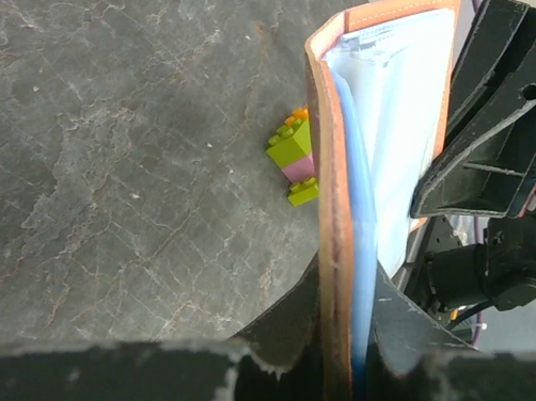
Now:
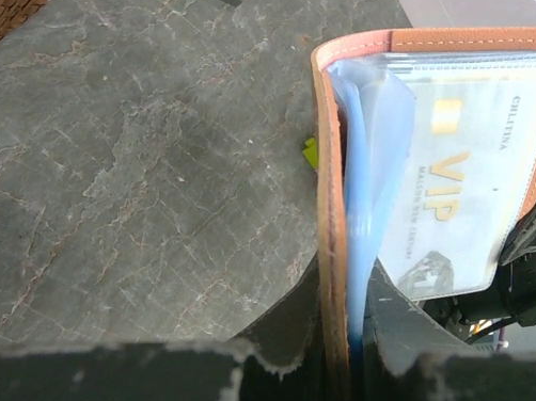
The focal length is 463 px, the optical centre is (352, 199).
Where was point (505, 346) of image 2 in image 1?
[484, 328]
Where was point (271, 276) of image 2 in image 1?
[244, 290]
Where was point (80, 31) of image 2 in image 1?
[0, 36]
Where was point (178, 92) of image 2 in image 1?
[124, 98]
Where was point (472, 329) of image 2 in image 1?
[451, 315]
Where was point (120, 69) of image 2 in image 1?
[53, 78]
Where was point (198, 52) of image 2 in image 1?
[142, 51]
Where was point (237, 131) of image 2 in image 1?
[194, 136]
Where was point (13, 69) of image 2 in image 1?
out of view
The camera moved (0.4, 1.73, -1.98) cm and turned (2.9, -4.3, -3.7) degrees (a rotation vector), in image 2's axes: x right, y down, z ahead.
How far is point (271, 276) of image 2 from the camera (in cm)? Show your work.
Same point in image 1: (244, 290)
Lens distortion: small
Without the rotation = (244, 290) rotated by (-2.9, 4.3, 3.7) degrees = (273, 307)
Shift in y = 307 - 276 = 31 px
Pixels from centre = 307 - 199 = 108 px
Depth = (focal length · move down - pixels from centre · move ahead) / shift = (463 · 1.73 - 108 · (-1.98)) / 31 = (800.99 - (-213.84)) / 31 = 1014.83 / 31 = 32.7 cm
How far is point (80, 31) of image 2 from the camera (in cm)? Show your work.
Same point in image 1: (0, 36)
Lens distortion: small
Without the rotation = (0, 36) rotated by (-2.9, 4.3, 3.7) degrees = (67, 50)
Shift in y = 50 - 31 = 19 px
Pixels from centre = 50 - 199 = -149 px
Depth = (focal length · move down - pixels from centre · move ahead) / shift = (463 · 1.73 - (-149) · (-1.98)) / 19 = (800.99 - 295.02) / 19 = 505.97 / 19 = 26.6 cm
